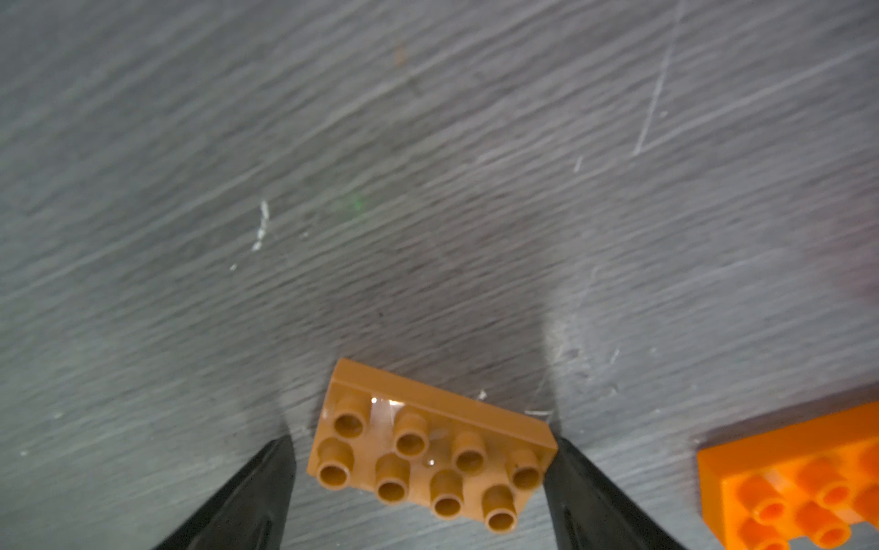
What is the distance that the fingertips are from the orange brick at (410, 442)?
1.9 centimetres.

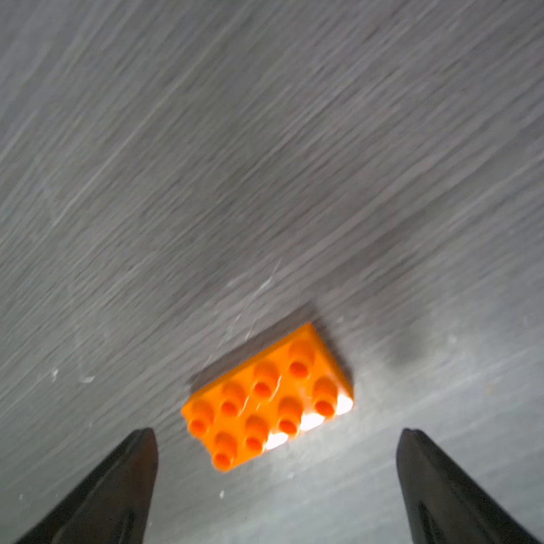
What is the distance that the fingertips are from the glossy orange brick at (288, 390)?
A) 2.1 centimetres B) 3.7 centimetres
A

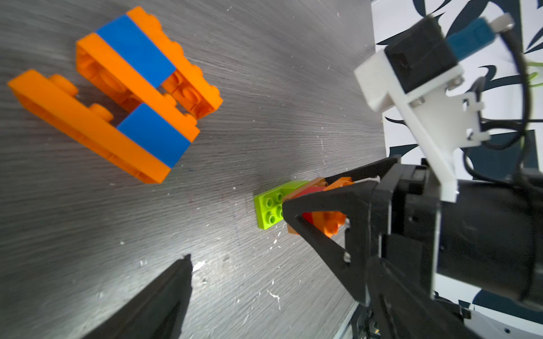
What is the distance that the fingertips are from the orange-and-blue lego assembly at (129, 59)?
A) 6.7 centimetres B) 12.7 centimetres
B

